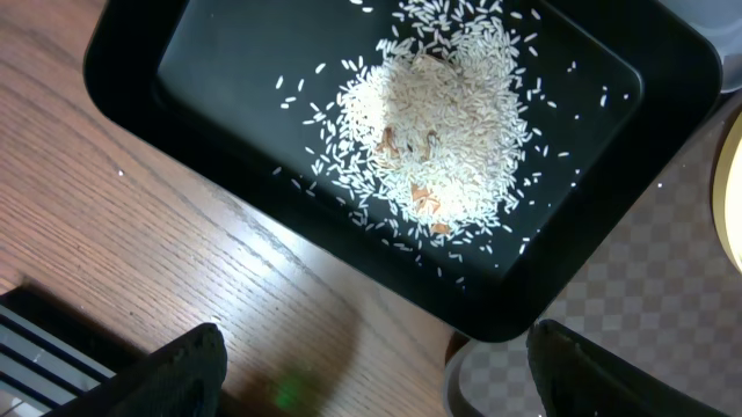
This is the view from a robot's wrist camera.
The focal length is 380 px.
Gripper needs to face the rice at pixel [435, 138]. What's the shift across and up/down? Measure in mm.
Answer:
Right by 36mm, then up by 13mm
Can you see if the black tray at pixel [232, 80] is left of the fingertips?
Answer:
Yep
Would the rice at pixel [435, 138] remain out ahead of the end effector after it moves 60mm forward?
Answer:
Yep
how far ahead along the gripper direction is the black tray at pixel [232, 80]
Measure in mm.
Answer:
158mm
